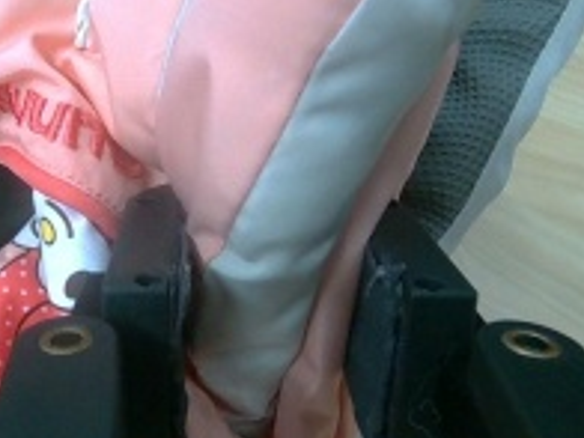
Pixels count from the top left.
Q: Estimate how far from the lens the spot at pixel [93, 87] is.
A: 0.087 m
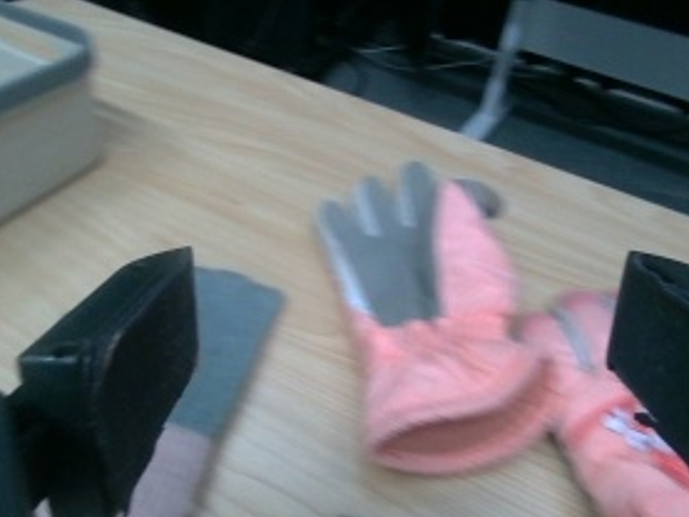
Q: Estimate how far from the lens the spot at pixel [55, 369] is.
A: 0.061 m
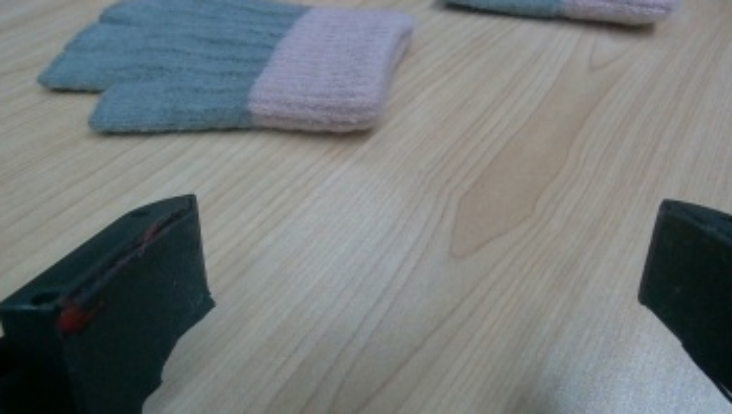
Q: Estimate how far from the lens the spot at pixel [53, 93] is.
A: 0.206 m
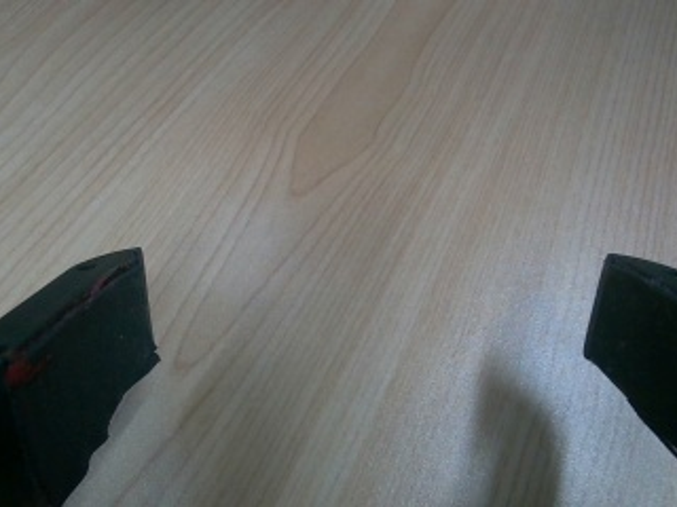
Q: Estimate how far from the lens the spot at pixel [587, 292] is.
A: 0.122 m
